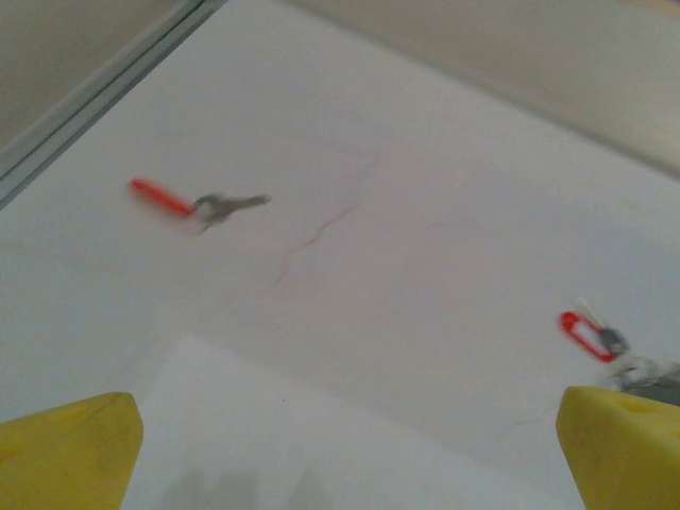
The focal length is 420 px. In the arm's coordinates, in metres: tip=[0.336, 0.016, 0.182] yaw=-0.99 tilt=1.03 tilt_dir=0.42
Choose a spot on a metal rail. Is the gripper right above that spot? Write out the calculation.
Metal rail: at (96, 97)
Going straight down, the gripper lands at: (268, 473)
Gap right in the picture ≈ -0.163 m
Gap up in the picture ≈ 0.265 m
Picture right, in the arm's axes = (cos(yaw), sin(yaw)) = (cos(-0.99), sin(-0.99)) = (0.549, -0.836)
Picture up, in the arm's axes = (-sin(yaw), cos(yaw)) = (0.836, 0.549)
Move = gap right × picture right + gap up × picture up = -0.163 × (0.549, -0.836) + 0.265 × (0.836, 0.549) = (0.132, 0.282) m
Target = tip + move = (0.336, 0.016) + (0.132, 0.282) = (0.468, 0.298) m
Distance to move = √(0.132² + 0.282²) = 0.311 m
Lined up (within 0.02 m)? 0.311 ≥ 0.02, so no
